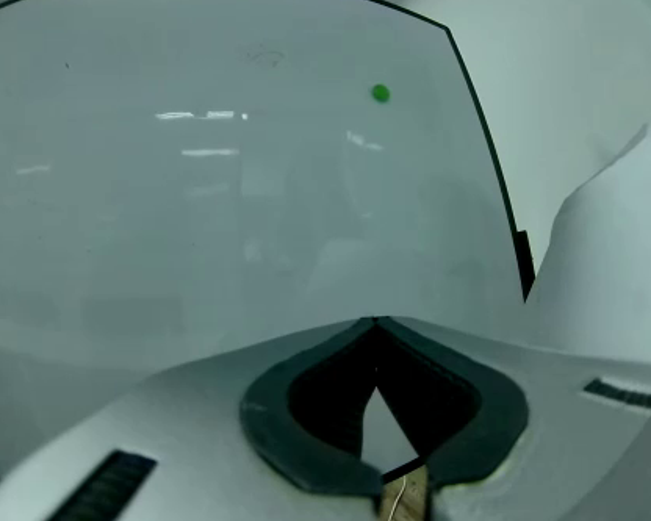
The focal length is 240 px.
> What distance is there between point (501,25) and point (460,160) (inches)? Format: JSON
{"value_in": 38.5}
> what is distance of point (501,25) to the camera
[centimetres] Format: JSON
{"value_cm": 51.1}
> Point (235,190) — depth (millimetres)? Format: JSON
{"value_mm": 256}
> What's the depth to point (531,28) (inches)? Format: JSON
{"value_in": 16.2}
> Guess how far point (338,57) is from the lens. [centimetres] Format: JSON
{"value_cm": 29.0}
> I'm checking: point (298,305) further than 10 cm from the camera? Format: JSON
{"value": true}
